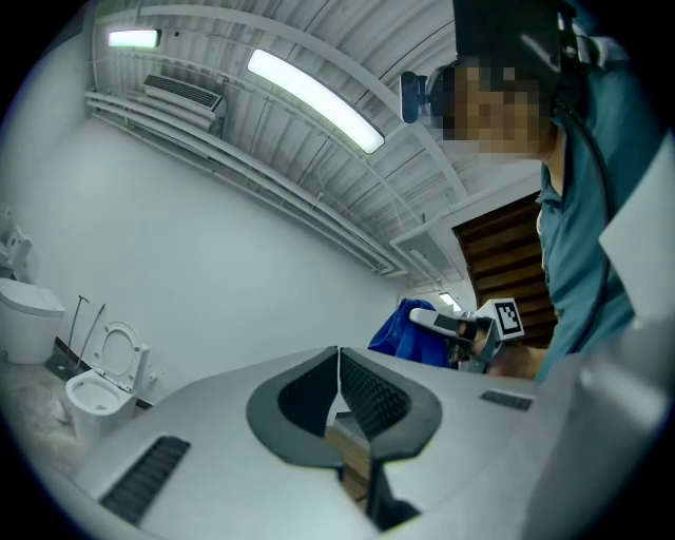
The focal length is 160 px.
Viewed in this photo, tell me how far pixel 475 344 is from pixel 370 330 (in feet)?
7.475

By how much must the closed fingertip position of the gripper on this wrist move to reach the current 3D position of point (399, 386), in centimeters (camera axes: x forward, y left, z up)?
(-5.1, -2.0, 0.1)

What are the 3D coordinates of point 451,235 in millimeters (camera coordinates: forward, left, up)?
(1793, -1516, 445)

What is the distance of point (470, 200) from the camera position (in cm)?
124.0

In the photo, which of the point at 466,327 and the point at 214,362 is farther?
the point at 214,362

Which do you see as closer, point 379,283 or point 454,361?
point 454,361

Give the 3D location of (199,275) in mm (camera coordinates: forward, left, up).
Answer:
(1240, 1290, -59)

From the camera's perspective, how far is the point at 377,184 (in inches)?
67.31

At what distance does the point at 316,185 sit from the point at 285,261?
41.61 inches

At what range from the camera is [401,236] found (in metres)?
2.044

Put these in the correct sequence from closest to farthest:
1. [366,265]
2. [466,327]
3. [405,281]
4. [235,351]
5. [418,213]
[466,327] → [235,351] → [418,213] → [366,265] → [405,281]

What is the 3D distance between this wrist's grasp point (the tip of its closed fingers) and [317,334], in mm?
1837

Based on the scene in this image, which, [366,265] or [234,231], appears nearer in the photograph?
[234,231]

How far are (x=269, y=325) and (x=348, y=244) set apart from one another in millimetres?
1482

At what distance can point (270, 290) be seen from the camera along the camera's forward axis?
161.3 centimetres

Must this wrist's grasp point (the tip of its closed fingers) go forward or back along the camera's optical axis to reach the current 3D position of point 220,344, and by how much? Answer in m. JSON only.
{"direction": "forward", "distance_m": 1.083}

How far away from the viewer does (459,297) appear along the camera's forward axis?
118.00 inches

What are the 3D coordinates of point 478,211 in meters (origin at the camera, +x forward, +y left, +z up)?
(1.295, -1.502, 0.616)

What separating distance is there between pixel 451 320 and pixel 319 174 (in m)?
2.010

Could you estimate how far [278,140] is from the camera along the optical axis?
142.6 cm

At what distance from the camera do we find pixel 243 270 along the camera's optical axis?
149.9 centimetres

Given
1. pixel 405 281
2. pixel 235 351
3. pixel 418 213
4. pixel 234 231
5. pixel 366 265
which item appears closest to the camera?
pixel 235 351

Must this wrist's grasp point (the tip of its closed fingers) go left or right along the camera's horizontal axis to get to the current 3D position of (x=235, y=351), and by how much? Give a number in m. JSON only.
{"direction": "left", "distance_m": 0.945}

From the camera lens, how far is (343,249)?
239.7cm

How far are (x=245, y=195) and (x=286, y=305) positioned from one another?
142.1 cm

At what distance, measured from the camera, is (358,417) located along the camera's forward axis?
0.082 meters

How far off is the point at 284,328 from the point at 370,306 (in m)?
1.368
